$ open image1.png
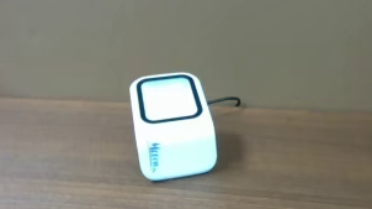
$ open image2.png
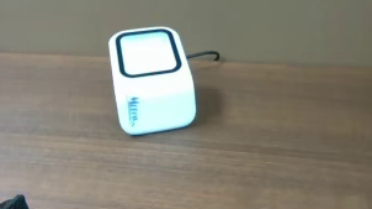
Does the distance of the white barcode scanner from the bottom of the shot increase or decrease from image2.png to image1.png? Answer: decrease
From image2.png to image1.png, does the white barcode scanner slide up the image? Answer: no
